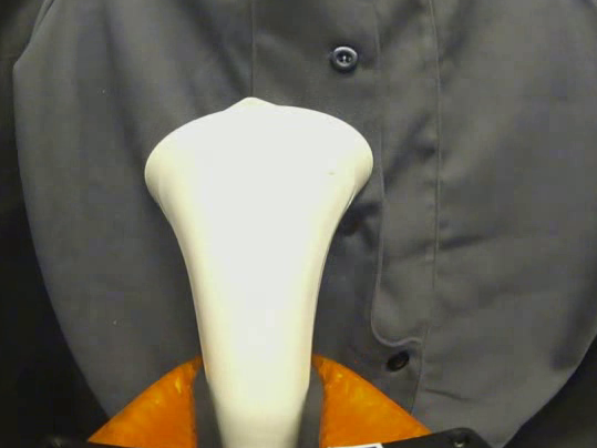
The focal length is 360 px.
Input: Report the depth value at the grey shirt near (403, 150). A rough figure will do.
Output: 18 cm.
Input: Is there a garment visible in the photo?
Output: Yes, a garment is visible in the photo.
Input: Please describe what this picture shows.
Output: A smooth white object with a flared head, held between orange gripper fingers, is positioned in front of a dark grey buttoned shirt.
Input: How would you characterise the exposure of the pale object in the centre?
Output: Very bright, nearly overexposed.
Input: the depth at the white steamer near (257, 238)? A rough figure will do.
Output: 12 cm.
